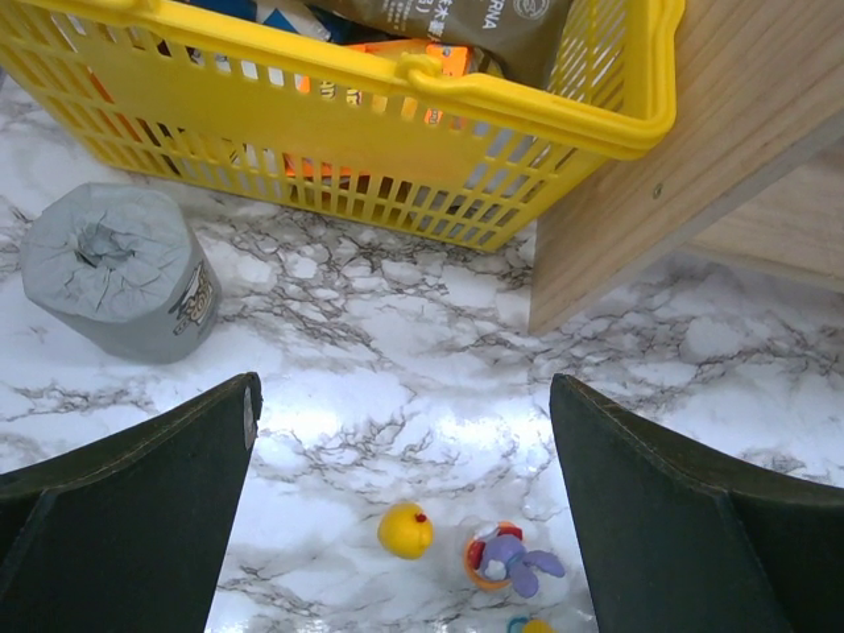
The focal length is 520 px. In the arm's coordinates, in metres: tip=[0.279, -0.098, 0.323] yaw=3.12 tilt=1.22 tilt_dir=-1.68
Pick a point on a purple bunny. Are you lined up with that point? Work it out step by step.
Purple bunny: at (505, 559)
Going straight down, the gripper lands at: (342, 463)
Offset right in the image ≈ 0.114 m
Offset up in the image ≈ -0.071 m
Image right, in the arm's axes = (cos(yaw), sin(yaw)) = (cos(3.12), sin(3.12)) = (-1.000, 0.022)
Image up, in the arm's axes = (-sin(yaw), cos(yaw)) = (-0.022, -1.000)
Move = offset right × image right + offset up × image up = 0.114 × (-1.000, 0.022) + (-0.071) × (-0.022, -1.000) = (-0.112, 0.074) m
Goal = tip + move = (0.279, -0.098) + (-0.112, 0.074) = (0.167, -0.024) m
Distance to move = √((-0.112)² + 0.074²) = 0.134 m
Lined up (within 0.02 m)? 0.134 ≥ 0.02, so no
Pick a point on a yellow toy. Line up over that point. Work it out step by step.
Yellow toy: at (405, 530)
Going straight down, the gripper lands at: (342, 463)
Offset right in the image ≈ 0.046 m
Offset up in the image ≈ -0.052 m
Image right, in the arm's axes = (cos(yaw), sin(yaw)) = (cos(3.12), sin(3.12)) = (-1.000, 0.022)
Image up, in the arm's axes = (-sin(yaw), cos(yaw)) = (-0.022, -1.000)
Move = offset right × image right + offset up × image up = 0.046 × (-1.000, 0.022) + (-0.052) × (-0.022, -1.000) = (-0.045, 0.053) m
Goal = tip + move = (0.279, -0.098) + (-0.045, 0.053) = (0.234, -0.045) m
Distance to move = √((-0.045)² + 0.053²) = 0.070 m
Lined up before the move (within 0.02 m)? 0.070 ≥ 0.02, so no
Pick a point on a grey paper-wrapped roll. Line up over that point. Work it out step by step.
Grey paper-wrapped roll: at (115, 264)
Going straight down, the gripper lands at: (342, 463)
Offset right in the image ≈ -0.160 m
Offset up in the image ≈ 0.117 m
Image right, in the arm's axes = (cos(yaw), sin(yaw)) = (cos(3.12), sin(3.12)) = (-1.000, 0.022)
Image up, in the arm's axes = (-sin(yaw), cos(yaw)) = (-0.022, -1.000)
Move = offset right × image right + offset up × image up = -0.160 × (-1.000, 0.022) + 0.117 × (-0.022, -1.000) = (0.157, -0.121) m
Goal = tip + move = (0.279, -0.098) + (0.157, -0.121) = (0.436, -0.219) m
Distance to move = √(0.157² + (-0.121)²) = 0.198 m
Lined up before the move (within 0.02 m)? 0.198 ≥ 0.02, so no
